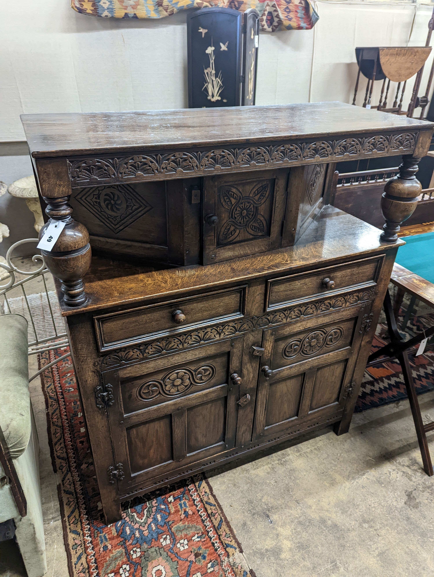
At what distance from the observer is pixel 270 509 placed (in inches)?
79.8

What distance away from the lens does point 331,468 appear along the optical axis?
2.24 metres

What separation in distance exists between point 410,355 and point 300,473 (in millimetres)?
1367

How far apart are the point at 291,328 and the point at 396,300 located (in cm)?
171

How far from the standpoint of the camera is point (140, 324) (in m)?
1.52

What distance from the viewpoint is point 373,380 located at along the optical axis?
2.85 m

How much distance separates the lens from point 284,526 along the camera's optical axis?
1.95 m

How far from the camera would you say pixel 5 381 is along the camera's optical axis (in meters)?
1.60

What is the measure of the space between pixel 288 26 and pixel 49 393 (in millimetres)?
4645

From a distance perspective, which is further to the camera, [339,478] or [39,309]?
[39,309]

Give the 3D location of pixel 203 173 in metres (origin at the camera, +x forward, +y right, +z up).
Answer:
(1.33, -0.05, 0.39)

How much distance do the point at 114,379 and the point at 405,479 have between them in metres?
1.73

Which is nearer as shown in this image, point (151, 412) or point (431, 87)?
point (151, 412)

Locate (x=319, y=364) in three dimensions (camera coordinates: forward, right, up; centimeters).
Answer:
(207, 54, -40)

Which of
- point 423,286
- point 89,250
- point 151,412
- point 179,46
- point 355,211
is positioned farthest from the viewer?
point 179,46

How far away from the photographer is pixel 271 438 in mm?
2176

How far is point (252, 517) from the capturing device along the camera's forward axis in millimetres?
1986

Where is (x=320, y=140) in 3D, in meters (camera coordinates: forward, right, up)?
(1.47, 0.39, 0.55)

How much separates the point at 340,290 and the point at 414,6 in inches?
215

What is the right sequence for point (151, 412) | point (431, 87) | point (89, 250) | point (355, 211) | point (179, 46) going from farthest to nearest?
point (431, 87) > point (179, 46) > point (355, 211) > point (151, 412) > point (89, 250)

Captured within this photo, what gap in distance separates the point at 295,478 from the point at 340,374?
2.05 feet

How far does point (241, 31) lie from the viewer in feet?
13.3

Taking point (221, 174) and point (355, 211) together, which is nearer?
point (221, 174)
